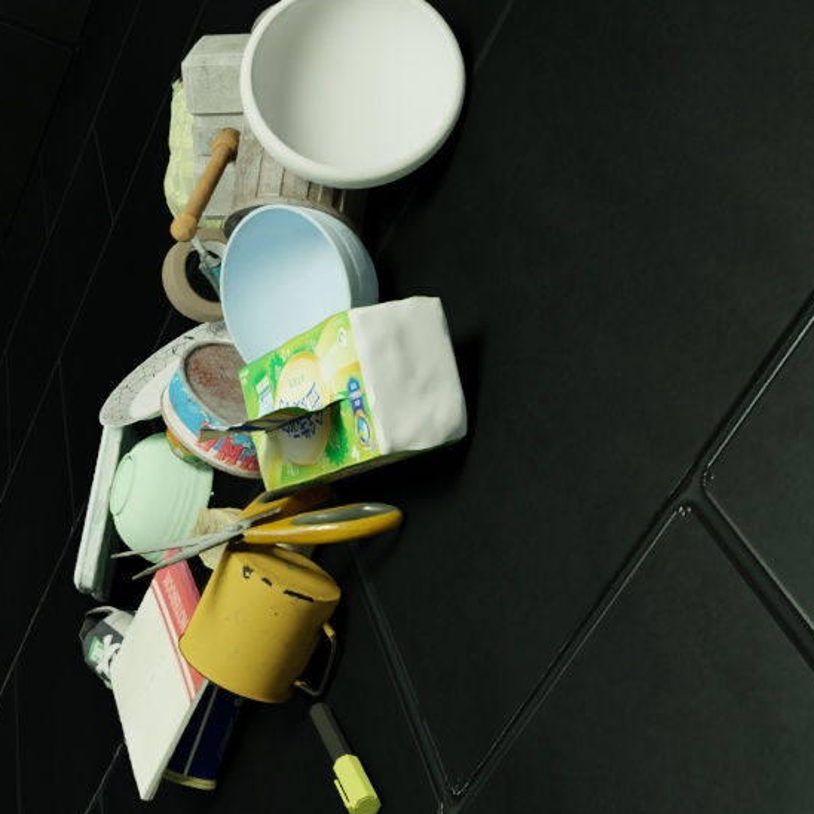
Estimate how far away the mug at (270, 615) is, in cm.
104.2
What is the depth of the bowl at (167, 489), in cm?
143.2
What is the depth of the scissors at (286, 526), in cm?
103.8
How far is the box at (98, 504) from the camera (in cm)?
154.1
